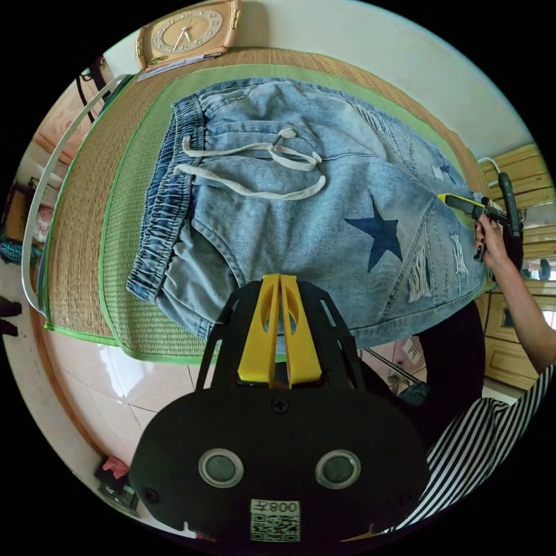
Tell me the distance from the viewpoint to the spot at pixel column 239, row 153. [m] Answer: 0.204 m
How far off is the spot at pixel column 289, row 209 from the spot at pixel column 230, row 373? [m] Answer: 0.210 m
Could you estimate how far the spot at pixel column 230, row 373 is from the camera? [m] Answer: 0.061 m
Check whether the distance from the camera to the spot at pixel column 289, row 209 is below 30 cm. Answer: yes
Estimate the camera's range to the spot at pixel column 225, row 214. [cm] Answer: 20.3 cm
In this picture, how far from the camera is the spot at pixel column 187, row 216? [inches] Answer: 8.0 in
